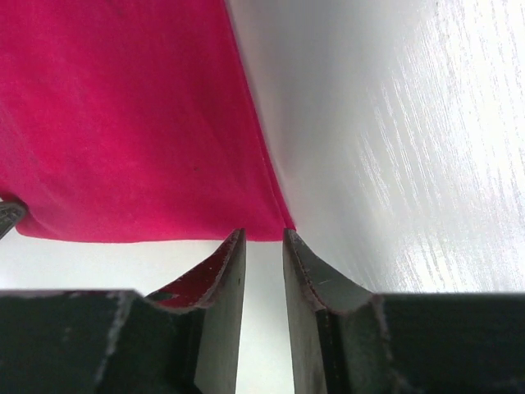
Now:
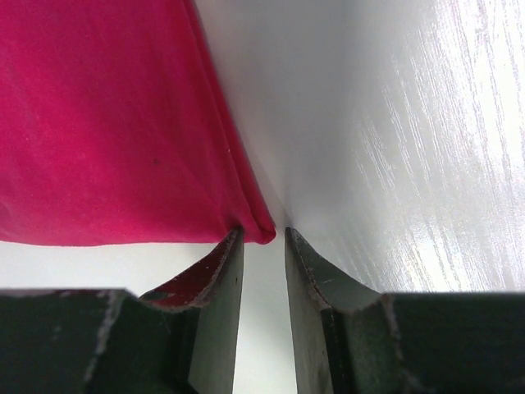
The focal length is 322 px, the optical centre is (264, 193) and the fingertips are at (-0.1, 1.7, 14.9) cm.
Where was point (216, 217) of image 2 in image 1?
[243, 216]
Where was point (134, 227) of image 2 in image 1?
[172, 226]
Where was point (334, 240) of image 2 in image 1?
[338, 242]
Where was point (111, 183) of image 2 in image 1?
[156, 187]
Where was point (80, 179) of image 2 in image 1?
[129, 183]
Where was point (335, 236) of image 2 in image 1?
[339, 239]
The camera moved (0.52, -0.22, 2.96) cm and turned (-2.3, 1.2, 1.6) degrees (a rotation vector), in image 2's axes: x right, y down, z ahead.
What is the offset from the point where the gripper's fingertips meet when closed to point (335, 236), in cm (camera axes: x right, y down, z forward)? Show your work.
Match in image 1: (339, 239)
Lens distortion: small, but there's too little parallax to triangulate reliably
Depth ≈ 15.4 cm
Right of the camera = (x - centre x) · depth / focal length = (335 - 264) · 15.4 / 322 = 3.4 cm
Down from the camera = (y - centre y) · depth / focal length = (236 - 193) · 15.4 / 322 = 2.1 cm
From the fingertips = (right, down, depth) - fingertips = (3.4, 2.1, 15.4) - (-0.1, 1.7, 14.9) = (3.5, 0.4, 0.5) cm
Is that point where the fingertips would close? maybe
